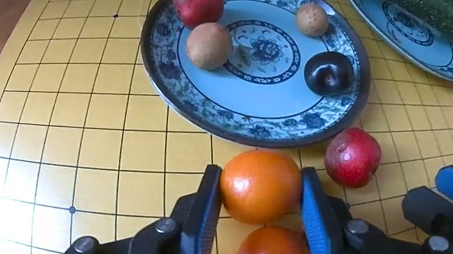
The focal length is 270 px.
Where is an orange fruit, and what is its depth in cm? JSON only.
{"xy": [261, 186], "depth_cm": 10.1}
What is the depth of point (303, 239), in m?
0.10
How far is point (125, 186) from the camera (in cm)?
11.6
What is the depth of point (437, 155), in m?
0.17
